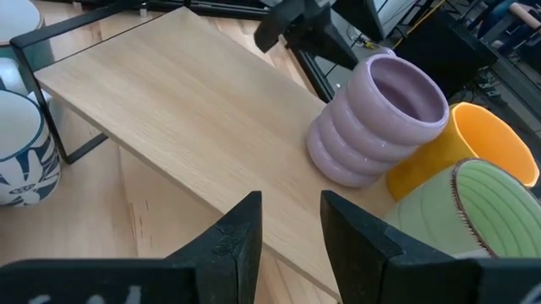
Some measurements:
Please give the horizontal and the vertical move that line up the jaws with the sloping board located at (x=184, y=97). Measure in m. No need to be exact. -> Adjust 0.10 m to the left and 0.01 m up.
Looking at this frame, how far are the fingertips from the blue-and-white patterned mug located at (x=29, y=153) (m)? No need to be exact. -> The gap is 0.26 m.
Where along the depth axis is the sloping board located at (x=184, y=97), counting from the camera (m)? No need to be exact. -> That's 0.27 m.
